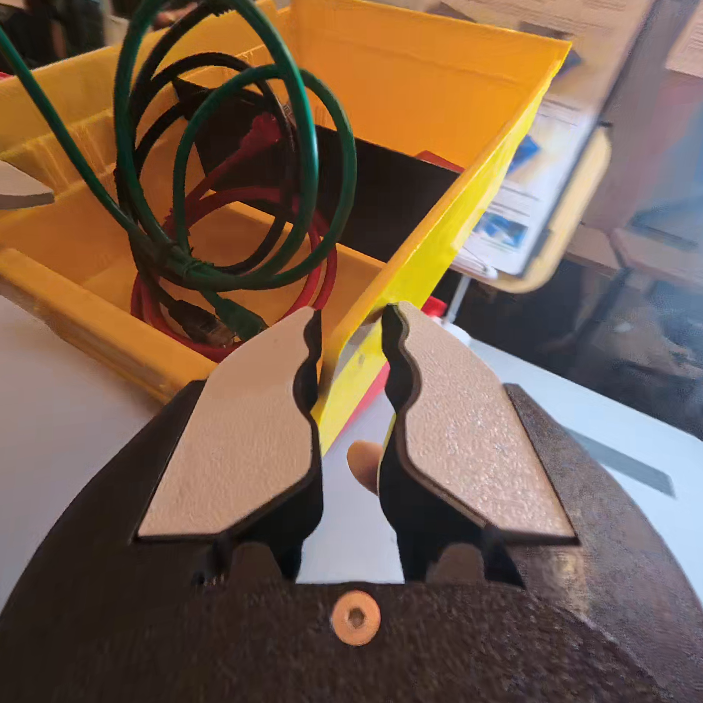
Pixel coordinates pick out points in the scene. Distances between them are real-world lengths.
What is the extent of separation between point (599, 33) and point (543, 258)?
0.289 m

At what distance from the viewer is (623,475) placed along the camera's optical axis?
51.5 cm

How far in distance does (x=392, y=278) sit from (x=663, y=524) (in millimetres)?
522

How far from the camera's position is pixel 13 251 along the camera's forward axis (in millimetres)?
188

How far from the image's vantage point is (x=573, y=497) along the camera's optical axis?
69 millimetres

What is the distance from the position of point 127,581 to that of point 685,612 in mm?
76

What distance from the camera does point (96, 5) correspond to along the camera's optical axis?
3.903 metres

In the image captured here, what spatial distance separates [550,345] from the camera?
7.193 ft

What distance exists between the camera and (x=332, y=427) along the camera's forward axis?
0.574 feet

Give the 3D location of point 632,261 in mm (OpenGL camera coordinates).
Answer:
(1065, 347, -1497)

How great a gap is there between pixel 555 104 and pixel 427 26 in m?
0.321

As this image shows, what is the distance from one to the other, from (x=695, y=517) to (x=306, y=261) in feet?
1.901

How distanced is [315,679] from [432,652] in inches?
0.53

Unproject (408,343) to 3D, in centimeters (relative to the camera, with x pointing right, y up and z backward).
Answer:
(1.5, 0.3, -10.7)

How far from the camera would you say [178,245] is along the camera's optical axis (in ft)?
0.626

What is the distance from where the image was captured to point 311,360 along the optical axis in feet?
0.337

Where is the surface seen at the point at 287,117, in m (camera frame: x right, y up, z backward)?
(-0.032, 0.120, -0.200)

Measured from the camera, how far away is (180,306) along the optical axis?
0.209 m
